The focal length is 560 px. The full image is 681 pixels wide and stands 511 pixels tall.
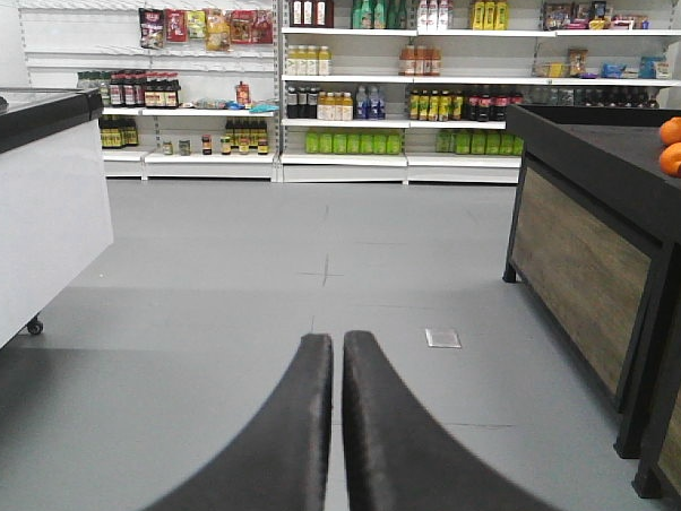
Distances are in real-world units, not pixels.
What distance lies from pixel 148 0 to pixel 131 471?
3.432 m

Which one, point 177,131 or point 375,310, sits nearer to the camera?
point 375,310

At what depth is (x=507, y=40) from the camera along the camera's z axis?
12.712ft

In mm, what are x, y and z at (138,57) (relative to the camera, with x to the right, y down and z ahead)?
(-1438, -1416, 3935)

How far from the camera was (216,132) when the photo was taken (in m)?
4.098

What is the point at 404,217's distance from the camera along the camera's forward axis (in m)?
3.235

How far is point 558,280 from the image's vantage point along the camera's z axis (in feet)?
6.150

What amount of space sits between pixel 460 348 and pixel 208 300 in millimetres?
985

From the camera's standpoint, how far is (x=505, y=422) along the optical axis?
5.170 ft

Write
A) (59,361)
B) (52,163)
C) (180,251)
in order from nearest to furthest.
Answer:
(52,163), (59,361), (180,251)

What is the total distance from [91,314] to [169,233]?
0.880 m

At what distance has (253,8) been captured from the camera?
3.825 m

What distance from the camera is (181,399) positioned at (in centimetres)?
163.9

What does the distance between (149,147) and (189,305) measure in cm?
231.0

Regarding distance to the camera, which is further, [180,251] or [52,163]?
[180,251]

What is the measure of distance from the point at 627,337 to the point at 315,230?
182.7 centimetres

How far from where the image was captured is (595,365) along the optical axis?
5.297 ft

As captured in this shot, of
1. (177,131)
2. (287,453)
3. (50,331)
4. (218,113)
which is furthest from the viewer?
(177,131)

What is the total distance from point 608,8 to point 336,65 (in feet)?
6.028

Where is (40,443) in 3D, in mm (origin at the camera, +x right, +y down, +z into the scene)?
(-775, 486, 1465)

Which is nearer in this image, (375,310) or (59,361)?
(59,361)

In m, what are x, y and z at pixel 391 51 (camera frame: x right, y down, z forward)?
(0.362, -1.448, 3.920)

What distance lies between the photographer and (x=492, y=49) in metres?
3.900
